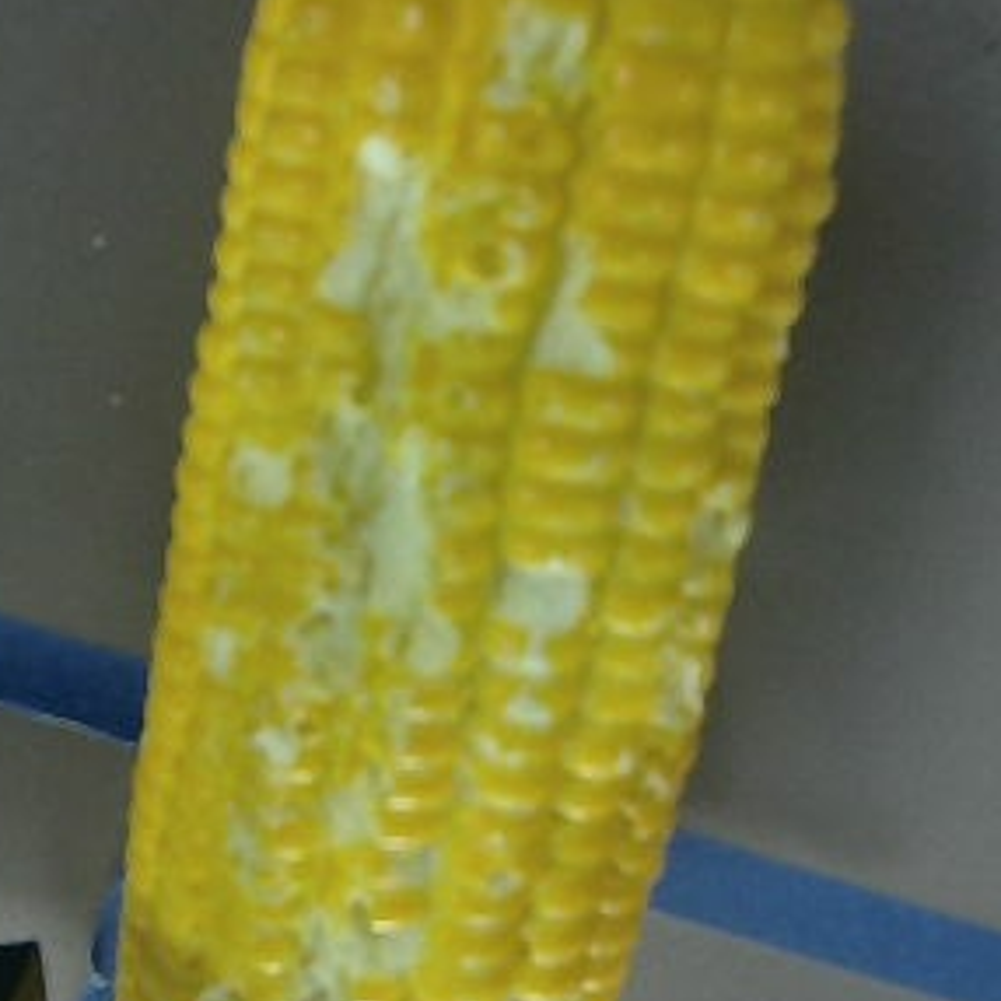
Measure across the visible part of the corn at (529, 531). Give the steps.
True size ≈ 4.8 cm
Opposite edges: (179, 475), (731, 564)
Size in the image = √((731 - 179)² + (564 - 475)²) = 559 px
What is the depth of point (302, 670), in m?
0.130
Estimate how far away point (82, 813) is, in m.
0.179
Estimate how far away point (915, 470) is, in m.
0.176
